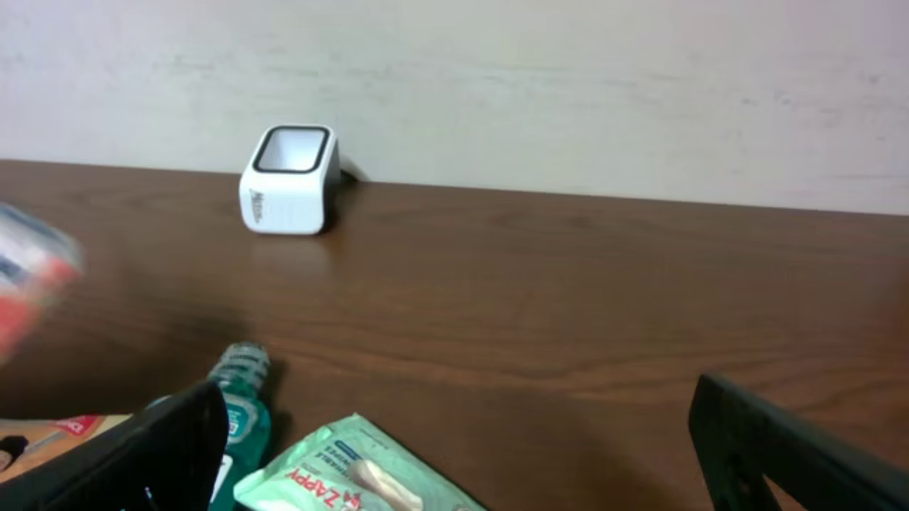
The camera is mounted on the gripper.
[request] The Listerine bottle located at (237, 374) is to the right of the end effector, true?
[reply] no
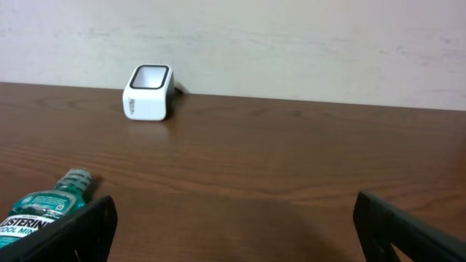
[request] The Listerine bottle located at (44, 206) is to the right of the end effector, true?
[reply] no
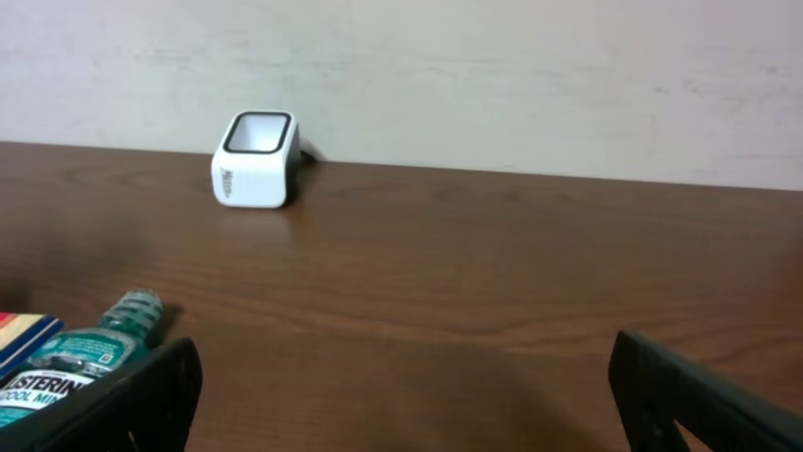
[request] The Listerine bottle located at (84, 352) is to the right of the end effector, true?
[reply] no
